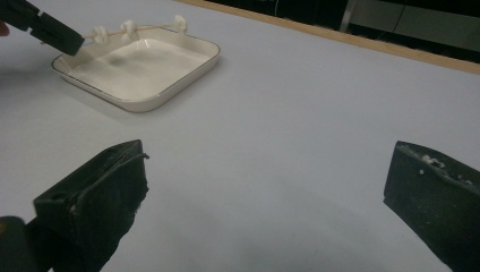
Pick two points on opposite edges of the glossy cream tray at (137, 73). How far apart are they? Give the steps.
Actual size ≈ 15.7 cm
Edge pixels: (71, 82), (216, 59)
Size in pixels = √((216 - 71)² + (82 - 59)²) = 147 px
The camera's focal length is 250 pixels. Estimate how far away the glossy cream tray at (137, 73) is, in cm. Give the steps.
Distance = focal length · actual size / size in pixels = 250 · 15.7 / 147 = 26.7 cm
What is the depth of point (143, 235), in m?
0.15
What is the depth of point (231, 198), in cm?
17.5
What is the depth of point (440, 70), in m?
0.32
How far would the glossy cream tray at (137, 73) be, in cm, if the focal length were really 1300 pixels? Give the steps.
Distance = focal length · actual size / size in pixels = 1300 · 15.7 / 147 = 138.8 cm
